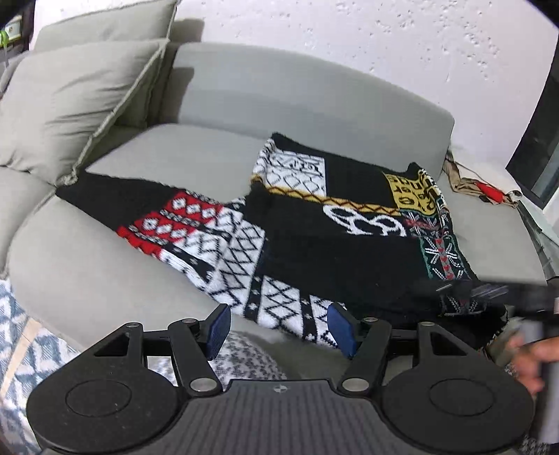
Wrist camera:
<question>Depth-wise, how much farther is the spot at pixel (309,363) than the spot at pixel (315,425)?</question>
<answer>Around 212 mm, I think.</answer>
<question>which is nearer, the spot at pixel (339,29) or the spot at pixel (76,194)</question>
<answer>The spot at pixel (76,194), I think.</answer>
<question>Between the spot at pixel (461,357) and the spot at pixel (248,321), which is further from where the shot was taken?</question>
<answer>The spot at pixel (248,321) is the farther one.</answer>
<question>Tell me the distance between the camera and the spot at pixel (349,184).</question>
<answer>561 mm, roughly.</answer>
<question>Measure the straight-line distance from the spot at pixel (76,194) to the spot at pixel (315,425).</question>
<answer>513 mm</answer>
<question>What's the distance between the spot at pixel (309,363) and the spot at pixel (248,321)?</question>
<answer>It comes to 81 mm.</answer>
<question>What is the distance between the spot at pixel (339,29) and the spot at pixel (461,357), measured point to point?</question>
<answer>I get 898 mm.</answer>
